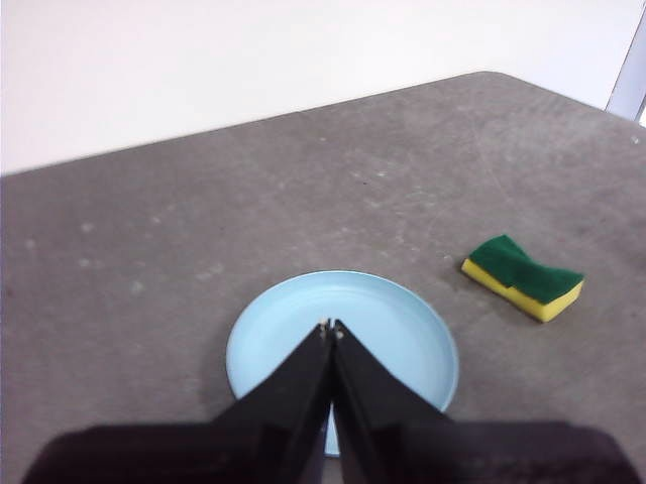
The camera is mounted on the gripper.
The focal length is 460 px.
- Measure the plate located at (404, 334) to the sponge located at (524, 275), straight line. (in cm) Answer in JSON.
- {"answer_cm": 14.7}
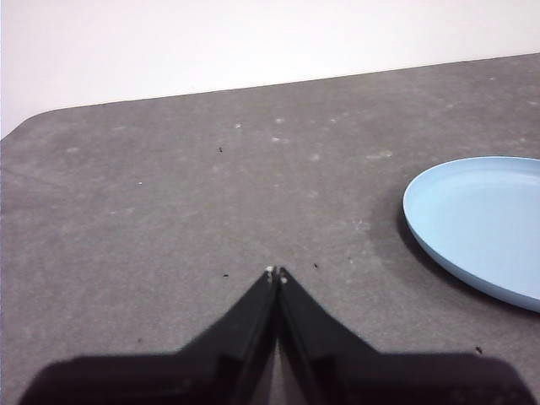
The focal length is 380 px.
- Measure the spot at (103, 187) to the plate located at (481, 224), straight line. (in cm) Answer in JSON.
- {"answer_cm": 39.6}
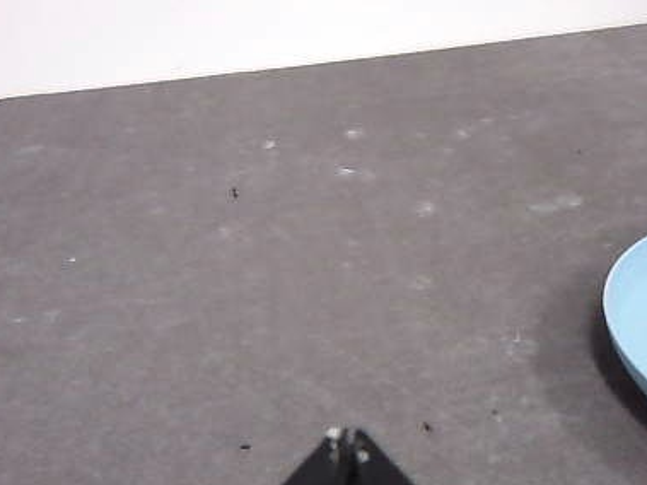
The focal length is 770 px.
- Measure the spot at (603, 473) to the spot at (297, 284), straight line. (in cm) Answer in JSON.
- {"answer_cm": 19.0}
